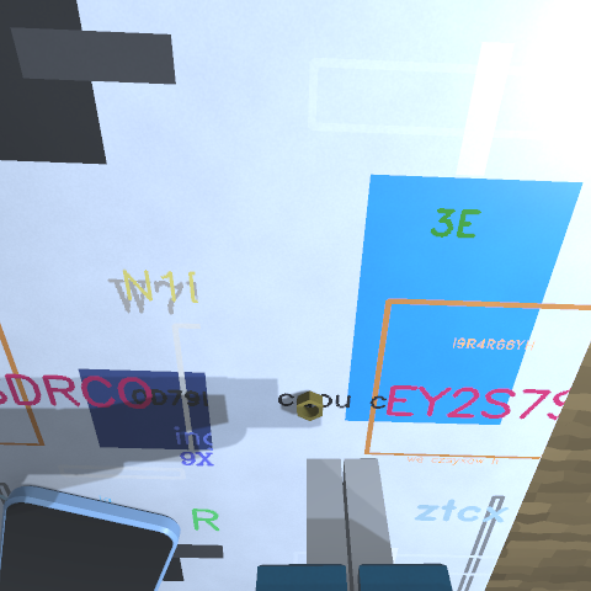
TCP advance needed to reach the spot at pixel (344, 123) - 41mm
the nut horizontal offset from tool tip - 9mm to the left
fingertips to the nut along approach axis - 38mm
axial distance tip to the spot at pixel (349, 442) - 40mm
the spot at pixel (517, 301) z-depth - 161mm
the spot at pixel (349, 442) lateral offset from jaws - 7mm to the right
